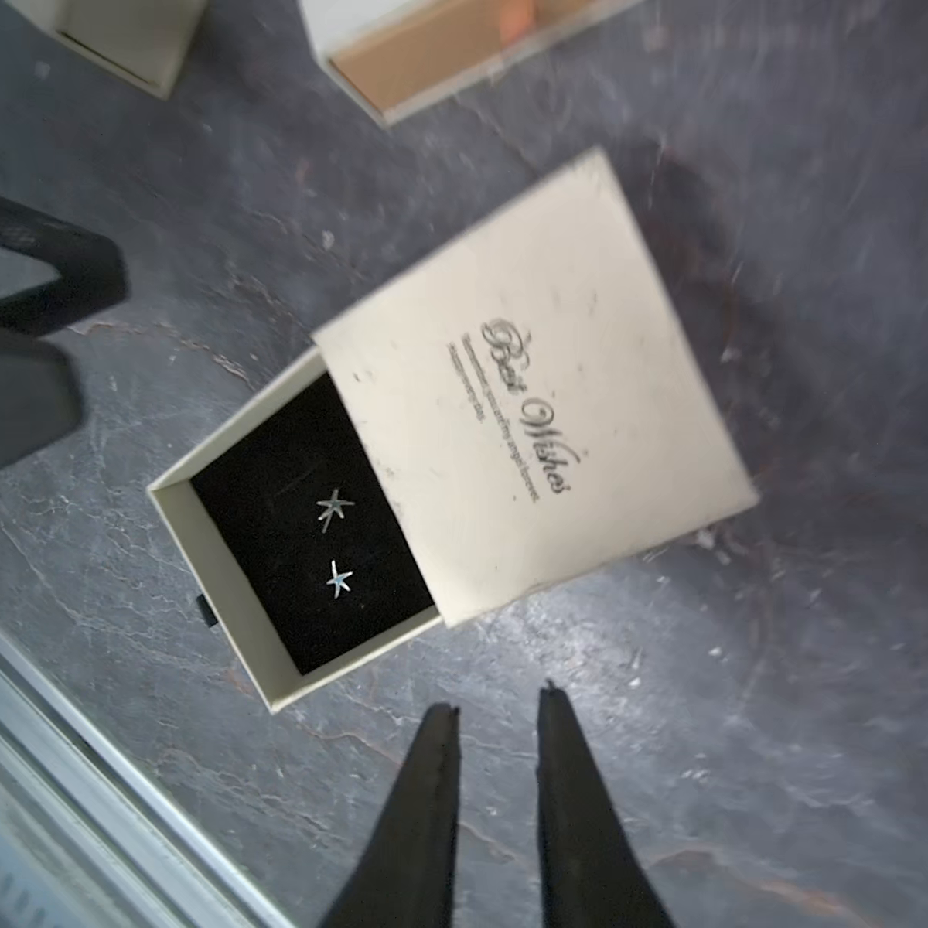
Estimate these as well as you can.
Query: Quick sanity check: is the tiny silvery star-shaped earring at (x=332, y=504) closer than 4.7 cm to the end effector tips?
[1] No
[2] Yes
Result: [1]
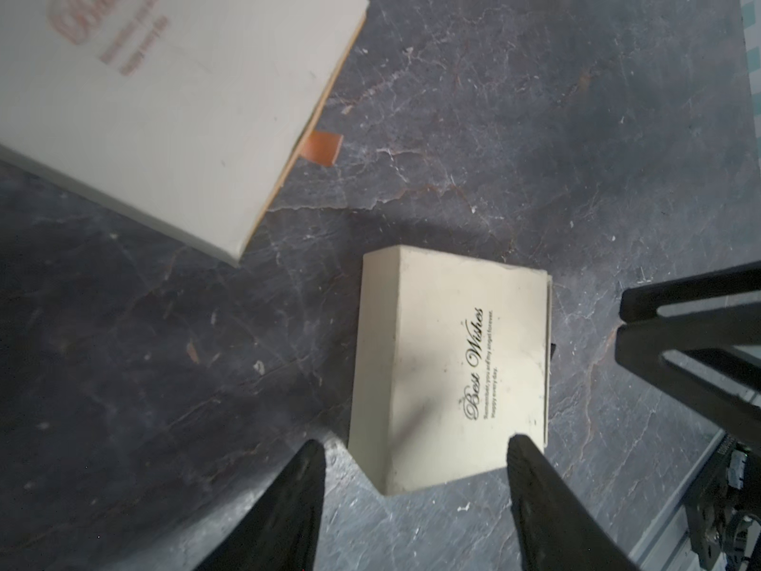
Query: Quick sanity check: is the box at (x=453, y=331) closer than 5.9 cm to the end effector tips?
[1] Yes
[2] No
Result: [1]
